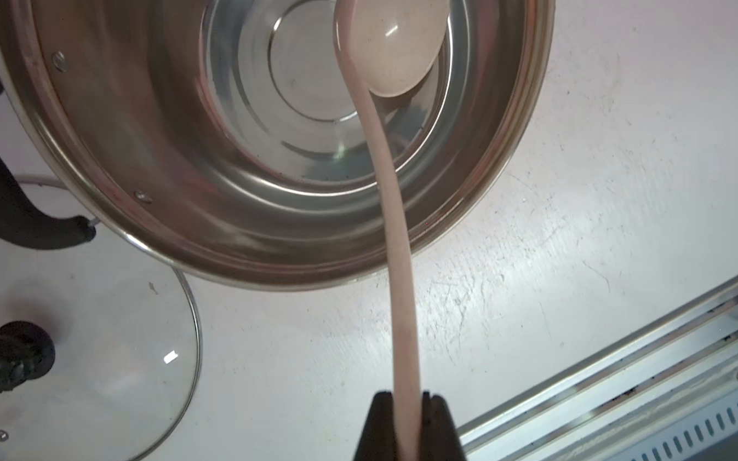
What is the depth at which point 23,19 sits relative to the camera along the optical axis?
19.4 centimetres

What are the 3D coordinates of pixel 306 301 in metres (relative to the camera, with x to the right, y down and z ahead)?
(-0.051, 0.056, 0.328)

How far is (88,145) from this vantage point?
207mm

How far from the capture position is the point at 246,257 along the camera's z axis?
0.211 meters

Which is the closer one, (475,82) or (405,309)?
(405,309)

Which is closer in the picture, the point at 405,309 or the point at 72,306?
the point at 405,309

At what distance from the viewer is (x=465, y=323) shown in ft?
1.059

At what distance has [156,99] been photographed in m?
0.250

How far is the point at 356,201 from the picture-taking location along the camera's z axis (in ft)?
0.950

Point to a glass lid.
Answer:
[55,341]

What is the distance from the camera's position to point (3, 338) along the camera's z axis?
30.4 cm

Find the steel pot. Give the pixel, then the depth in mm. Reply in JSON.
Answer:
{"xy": [102, 84], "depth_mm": 222}

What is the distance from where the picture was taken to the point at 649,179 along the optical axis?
0.286 meters

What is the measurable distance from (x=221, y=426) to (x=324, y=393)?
0.318 feet

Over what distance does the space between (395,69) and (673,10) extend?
24.0 cm

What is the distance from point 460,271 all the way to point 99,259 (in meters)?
0.299

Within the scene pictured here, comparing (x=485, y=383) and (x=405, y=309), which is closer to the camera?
(x=405, y=309)

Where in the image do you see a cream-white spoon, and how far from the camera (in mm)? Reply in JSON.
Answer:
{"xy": [395, 10], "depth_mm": 205}

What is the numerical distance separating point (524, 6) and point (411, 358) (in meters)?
0.184

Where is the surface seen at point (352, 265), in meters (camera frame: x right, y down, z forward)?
(-0.008, 0.017, 0.199)
